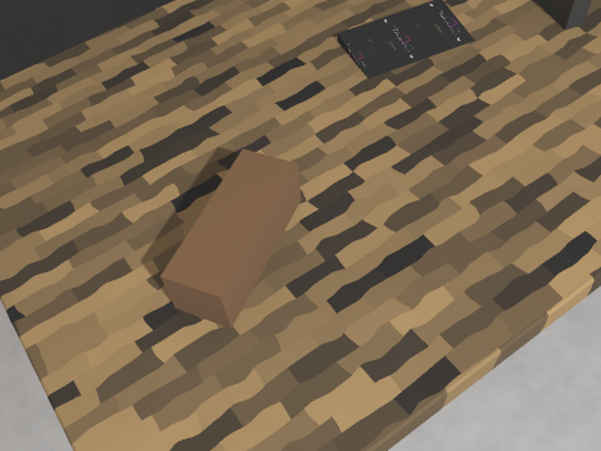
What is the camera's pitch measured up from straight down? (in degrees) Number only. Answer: 38
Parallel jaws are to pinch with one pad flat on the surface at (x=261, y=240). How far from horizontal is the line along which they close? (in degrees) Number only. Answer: 1
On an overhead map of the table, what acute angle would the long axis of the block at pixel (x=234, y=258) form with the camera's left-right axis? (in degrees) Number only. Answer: 67
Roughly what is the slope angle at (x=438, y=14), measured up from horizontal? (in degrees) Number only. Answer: 9
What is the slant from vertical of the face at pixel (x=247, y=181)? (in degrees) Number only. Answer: 90
